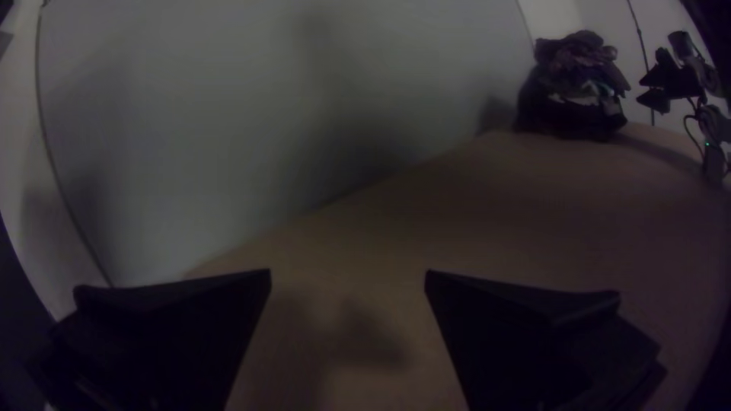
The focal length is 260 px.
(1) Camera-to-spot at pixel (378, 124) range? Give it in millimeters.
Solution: Close to 699 millimeters.
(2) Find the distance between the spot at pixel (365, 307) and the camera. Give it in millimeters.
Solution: Approximately 245 millimeters.
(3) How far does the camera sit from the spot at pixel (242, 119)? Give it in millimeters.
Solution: Close to 583 millimeters.
